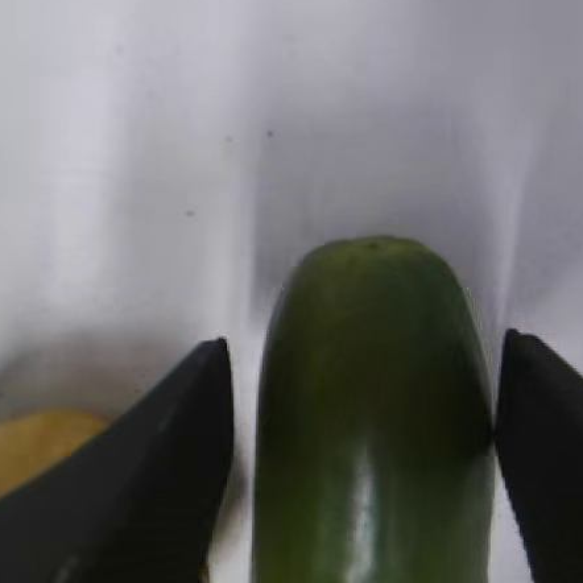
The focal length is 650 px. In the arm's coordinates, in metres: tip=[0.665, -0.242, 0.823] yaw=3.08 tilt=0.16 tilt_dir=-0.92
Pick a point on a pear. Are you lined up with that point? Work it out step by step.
Pear: pixel (9, 458)
Going straight down, the gripper lands at: (363, 378)
Error right in the picture ~ -0.065 m
Error up in the picture ~ -0.014 m
Picture right, in the arm's axes = (cos(yaw), sin(yaw)) = (cos(3.08), sin(3.08)) = (-0.998, 0.062)
Picture up, in the arm's axes = (-sin(yaw), cos(yaw)) = (-0.062, -0.998)
Move = error right * picture right + error up * picture up = -0.065 * (-0.998, 0.062) + (-0.014) * (-0.062, -0.998) = (0.066, 0.010) m
New position = tip + move = (0.665, -0.242) + (0.066, 0.010) = (0.731, -0.232) m
Length of the move = sqrt(0.066**2 + 0.010**2) = 0.067 m
Lined up (within 0.02 m)? 0.067 >= 0.02, so no
